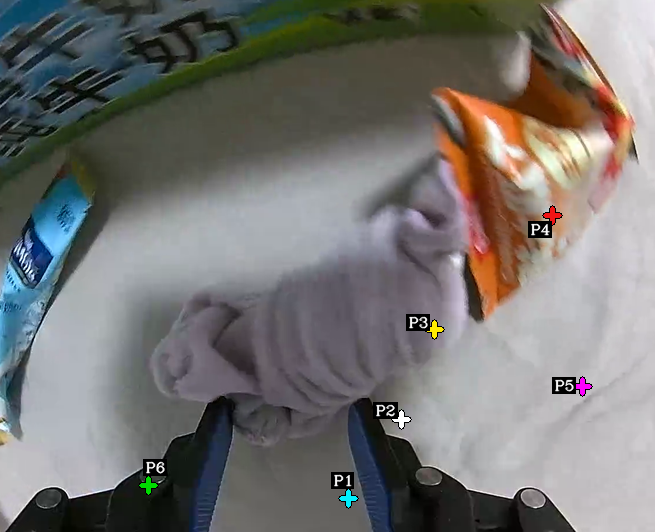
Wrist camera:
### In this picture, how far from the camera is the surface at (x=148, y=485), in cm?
5.5

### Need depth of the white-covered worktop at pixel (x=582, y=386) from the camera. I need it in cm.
9.2

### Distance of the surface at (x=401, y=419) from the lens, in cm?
9.8

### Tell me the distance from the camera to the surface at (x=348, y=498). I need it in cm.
9.7

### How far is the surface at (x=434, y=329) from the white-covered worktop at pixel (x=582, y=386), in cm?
6.5

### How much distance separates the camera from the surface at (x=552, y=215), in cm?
7.9

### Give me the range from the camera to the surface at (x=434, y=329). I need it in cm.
8.1

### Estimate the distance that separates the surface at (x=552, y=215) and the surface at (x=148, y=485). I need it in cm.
11.1

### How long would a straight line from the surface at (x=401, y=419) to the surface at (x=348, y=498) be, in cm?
3.2

